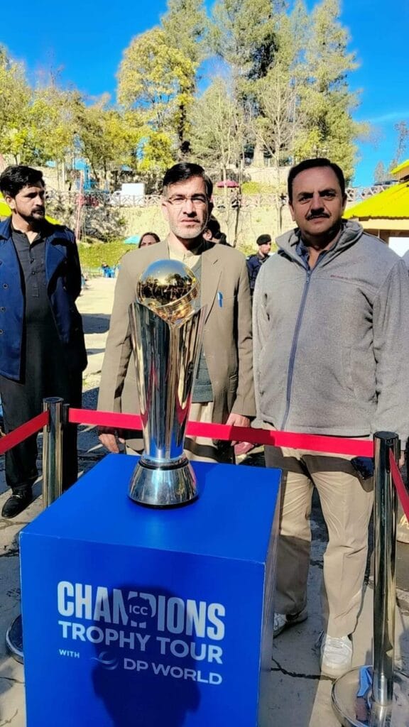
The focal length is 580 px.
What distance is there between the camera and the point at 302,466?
2111 millimetres

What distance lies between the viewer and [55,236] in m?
2.96

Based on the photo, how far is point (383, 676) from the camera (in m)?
1.84

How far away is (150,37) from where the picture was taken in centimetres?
3441

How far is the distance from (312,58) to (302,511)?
3769cm

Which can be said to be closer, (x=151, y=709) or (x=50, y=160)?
(x=151, y=709)

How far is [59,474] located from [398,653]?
4.83ft

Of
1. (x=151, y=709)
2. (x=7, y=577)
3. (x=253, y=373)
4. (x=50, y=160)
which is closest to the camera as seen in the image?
(x=151, y=709)

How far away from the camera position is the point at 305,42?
35781 millimetres

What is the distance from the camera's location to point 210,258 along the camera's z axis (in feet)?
7.12

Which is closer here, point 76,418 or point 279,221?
point 76,418

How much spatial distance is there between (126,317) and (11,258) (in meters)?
1.04

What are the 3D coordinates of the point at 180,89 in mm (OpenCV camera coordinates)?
(-1440, -16615, 35000)

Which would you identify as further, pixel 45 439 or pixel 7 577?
pixel 7 577

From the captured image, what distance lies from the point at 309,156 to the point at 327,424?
106 ft

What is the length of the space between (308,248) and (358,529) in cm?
100

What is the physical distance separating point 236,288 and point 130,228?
108ft

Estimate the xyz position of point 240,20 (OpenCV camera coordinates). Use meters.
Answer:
(2.16, -20.61, 34.78)

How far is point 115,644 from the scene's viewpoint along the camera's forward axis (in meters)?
1.16

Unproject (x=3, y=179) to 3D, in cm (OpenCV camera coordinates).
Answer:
(-95, -87, 274)

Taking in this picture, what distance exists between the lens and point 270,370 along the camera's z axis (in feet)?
6.81

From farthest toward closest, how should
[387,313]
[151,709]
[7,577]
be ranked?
1. [7,577]
2. [387,313]
3. [151,709]

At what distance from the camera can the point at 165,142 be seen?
34.2 metres
